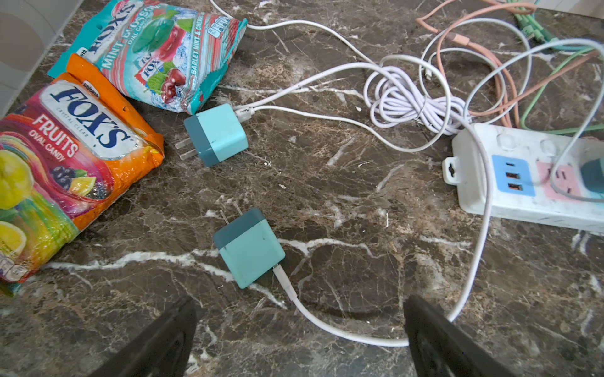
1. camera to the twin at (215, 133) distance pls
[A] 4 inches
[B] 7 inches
B
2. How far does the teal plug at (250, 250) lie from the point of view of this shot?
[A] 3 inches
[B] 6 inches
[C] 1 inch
B
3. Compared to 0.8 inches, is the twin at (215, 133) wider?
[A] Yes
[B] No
A
